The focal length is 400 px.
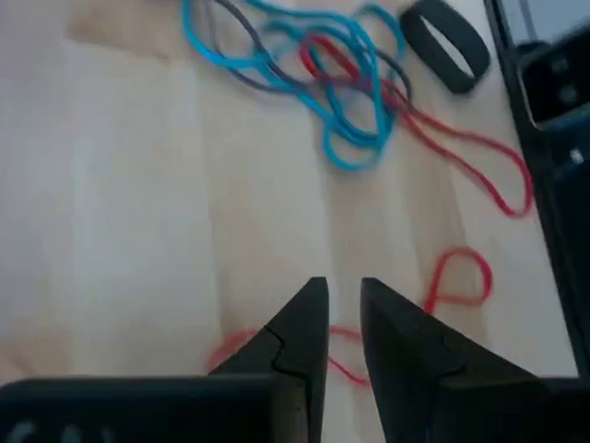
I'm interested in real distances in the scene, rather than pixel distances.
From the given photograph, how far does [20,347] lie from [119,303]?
2.7cm

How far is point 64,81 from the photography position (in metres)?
0.131

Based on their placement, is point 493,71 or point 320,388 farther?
point 493,71

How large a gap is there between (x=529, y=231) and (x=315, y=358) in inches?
7.75

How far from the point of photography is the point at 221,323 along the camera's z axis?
0.436ft

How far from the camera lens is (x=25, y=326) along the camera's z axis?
111 mm

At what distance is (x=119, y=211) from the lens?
0.421ft

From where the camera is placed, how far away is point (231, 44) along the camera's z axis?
6.34 inches

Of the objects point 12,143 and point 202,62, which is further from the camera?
point 202,62

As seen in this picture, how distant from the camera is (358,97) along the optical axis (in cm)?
18.2

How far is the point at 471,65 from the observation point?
199 mm

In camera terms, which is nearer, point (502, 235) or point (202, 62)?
point (202, 62)

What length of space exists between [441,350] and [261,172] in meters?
0.104

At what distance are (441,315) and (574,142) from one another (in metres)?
0.129

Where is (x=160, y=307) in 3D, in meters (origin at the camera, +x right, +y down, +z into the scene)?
(-0.042, 0.027, 0.126)

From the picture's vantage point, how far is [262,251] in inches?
5.73

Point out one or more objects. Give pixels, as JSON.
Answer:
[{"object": "long red band", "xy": [455, 277]}]

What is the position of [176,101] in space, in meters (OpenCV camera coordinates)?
(-0.043, -0.043, 0.145)
